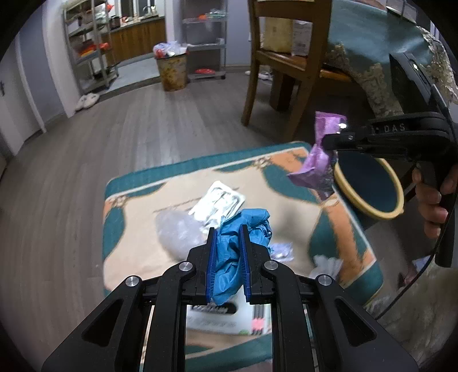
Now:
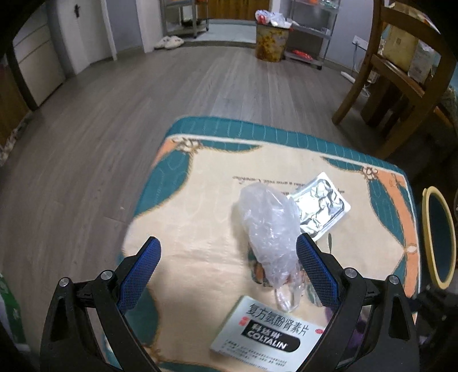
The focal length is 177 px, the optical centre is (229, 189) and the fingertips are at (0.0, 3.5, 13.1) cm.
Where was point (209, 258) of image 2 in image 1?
[154, 268]
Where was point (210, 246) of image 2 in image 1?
[152, 260]
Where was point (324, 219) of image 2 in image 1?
[222, 215]
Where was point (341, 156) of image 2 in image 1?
[231, 161]
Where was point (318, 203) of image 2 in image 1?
[214, 206]
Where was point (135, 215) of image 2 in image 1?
[104, 260]
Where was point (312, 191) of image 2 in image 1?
[208, 199]
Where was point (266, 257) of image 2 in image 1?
[179, 253]
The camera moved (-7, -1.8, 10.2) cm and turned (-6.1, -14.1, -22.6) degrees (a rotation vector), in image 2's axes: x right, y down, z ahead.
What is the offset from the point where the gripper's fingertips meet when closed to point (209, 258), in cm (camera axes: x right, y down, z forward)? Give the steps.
In image 1: (154, 268)
Lens distortion: too large to triangulate
Estimated depth ≈ 18.1 cm
Right of the camera ≈ -2.2 cm
Down from the camera ≈ 7.6 cm
From the fingertips = (right, down, depth) - fingertips = (-2.2, 7.6, 18.1) - (0.0, 3.5, 13.1) = (-2.2, 4.1, 5.0) cm
Between the fingers? no
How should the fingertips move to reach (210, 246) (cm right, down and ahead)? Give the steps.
In image 1: (152, 260)
Lens distortion: too large to triangulate
Estimated depth ≈ 18.8 cm
Right of the camera ≈ -2.2 cm
Down from the camera ≈ 6.4 cm
From the fingertips = (right, down, depth) - fingertips = (-2.2, 6.4, 18.8) - (0.0, 3.5, 13.1) = (-2.2, 2.9, 5.7) cm
Between the fingers? no
